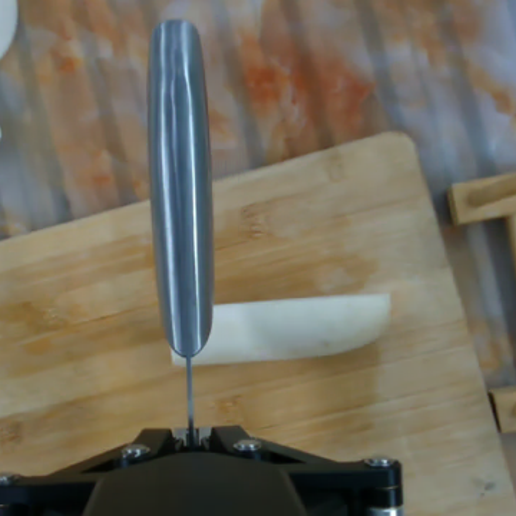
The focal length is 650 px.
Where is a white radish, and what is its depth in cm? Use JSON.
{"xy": [285, 328], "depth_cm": 33.5}
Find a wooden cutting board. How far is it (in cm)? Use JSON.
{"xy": [20, 357], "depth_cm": 37.2}
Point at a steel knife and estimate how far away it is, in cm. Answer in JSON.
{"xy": [179, 187], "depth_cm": 16.0}
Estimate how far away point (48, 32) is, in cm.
39.5
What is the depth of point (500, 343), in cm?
35.8
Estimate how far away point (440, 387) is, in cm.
34.5
